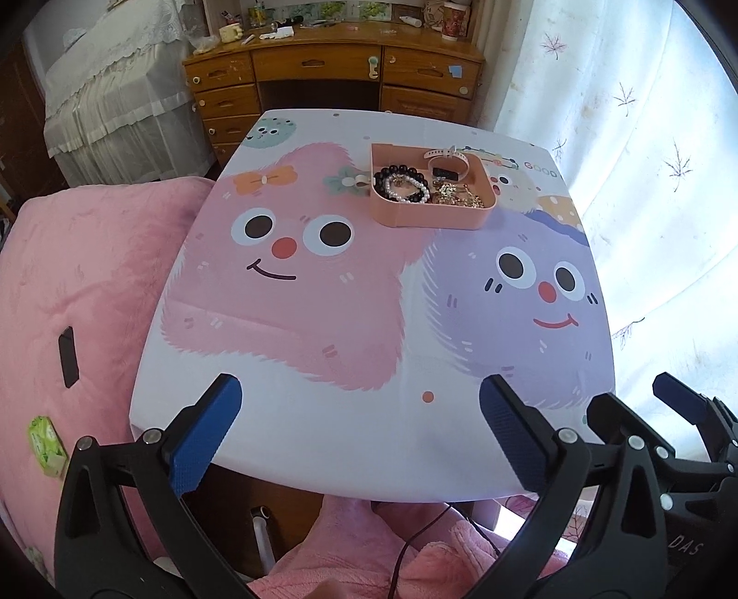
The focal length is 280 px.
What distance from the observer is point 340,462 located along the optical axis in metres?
0.25

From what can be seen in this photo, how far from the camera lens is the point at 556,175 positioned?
464mm

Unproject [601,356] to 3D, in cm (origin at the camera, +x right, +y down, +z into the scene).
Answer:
(34.9, 9.8, 29.4)

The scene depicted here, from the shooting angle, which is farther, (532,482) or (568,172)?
(568,172)

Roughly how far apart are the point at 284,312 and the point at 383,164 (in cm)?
28.0

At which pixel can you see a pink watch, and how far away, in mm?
[450, 164], 418 mm

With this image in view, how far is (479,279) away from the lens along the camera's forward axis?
0.35 meters

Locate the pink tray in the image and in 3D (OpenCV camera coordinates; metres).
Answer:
(431, 213), at (0.091, -0.099, 0.353)

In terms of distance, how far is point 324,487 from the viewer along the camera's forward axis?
238 mm

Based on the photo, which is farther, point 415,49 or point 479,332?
point 415,49

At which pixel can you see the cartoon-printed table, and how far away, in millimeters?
[369,438], 263 millimeters

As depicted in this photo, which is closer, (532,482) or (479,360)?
(532,482)

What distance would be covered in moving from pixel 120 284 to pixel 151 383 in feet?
1.22

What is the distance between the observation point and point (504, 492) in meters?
0.23

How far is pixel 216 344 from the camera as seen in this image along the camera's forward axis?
303mm

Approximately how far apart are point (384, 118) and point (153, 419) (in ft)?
2.15

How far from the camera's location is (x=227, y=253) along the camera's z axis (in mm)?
359

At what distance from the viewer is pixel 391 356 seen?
0.30m

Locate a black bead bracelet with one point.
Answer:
(397, 173)

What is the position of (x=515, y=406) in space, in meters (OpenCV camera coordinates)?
(0.054, 0.041, 0.082)

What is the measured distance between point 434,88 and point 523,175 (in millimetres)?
612
